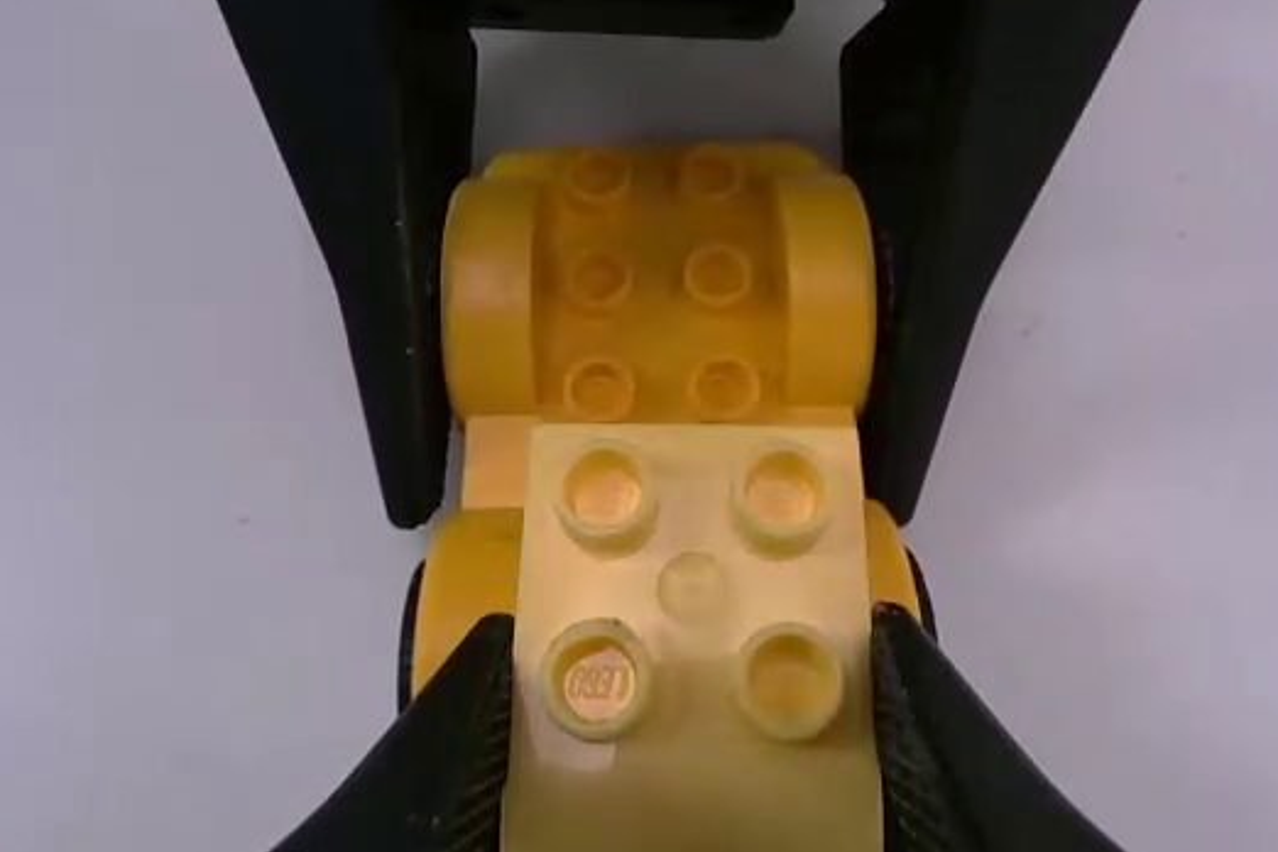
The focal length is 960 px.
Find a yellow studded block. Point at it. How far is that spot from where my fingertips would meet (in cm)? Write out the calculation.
Where the fingertips would meet: pixel (690, 666), depth: about 9.5 cm
Yellow studded block: pixel (694, 750), depth: about 8.0 cm
Ahead = object depth - fingertip depth = 8.0 - 9.5 = -1.5 cm
Right of the fingertips: about 0.0 cm
Down from the fingertips: about 0.2 cm
Total distance = sqrt(ahead^2 + right^2 + down^2) = sqrt((-1.5)^2 + 0.0^2 + 0.2^2) = 1.5 cm
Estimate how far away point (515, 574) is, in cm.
10.4
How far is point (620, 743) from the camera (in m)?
0.08
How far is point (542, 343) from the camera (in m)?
0.12
